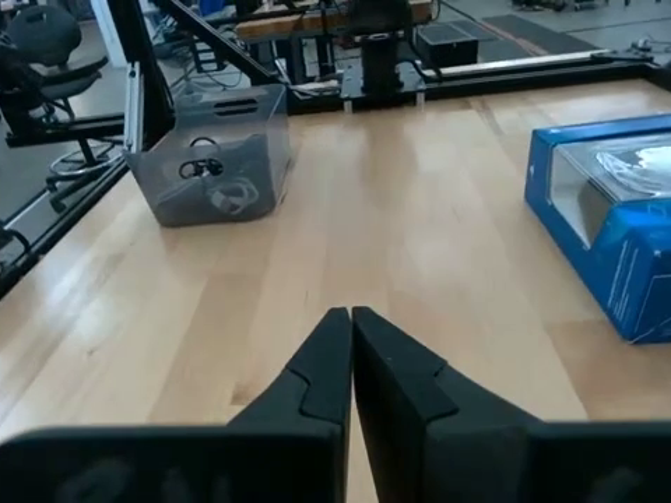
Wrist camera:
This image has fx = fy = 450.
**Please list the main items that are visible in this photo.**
Table, grey bin, blue box, black gripper, chair, metal frame.

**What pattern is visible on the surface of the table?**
The tabletop shows wood grain arranged in strips of lighter and slightly darker tones.

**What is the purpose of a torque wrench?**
A torque wrench is used to tighten a fastener to a specified torque.

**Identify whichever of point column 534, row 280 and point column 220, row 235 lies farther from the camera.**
point column 220, row 235

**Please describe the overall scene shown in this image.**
A black gripper extends over a light wooden tabletop in what appears to be a workshop or laboratory. A translucent grey bin stands towards the left of the table, and a blue box with a clear window is at the right. Black framing, a chair and other equipment can be seen in the background.

